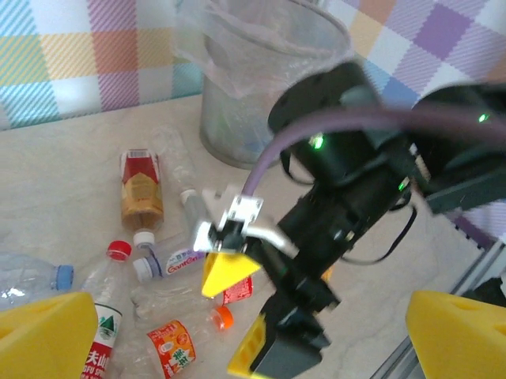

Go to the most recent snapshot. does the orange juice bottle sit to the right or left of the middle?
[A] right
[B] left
[B] left
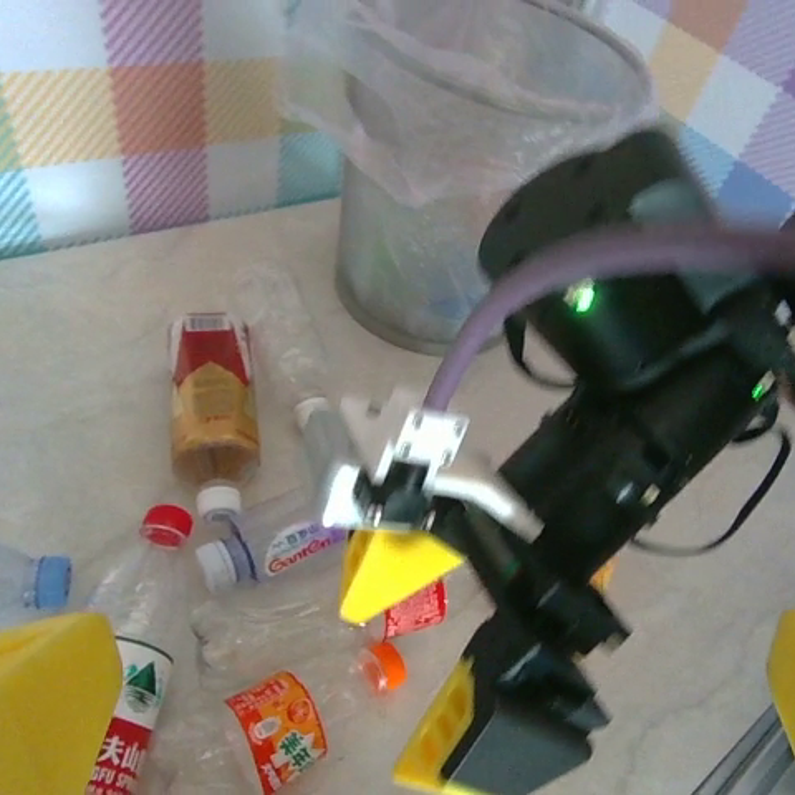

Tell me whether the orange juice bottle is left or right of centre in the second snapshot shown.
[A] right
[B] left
[B] left
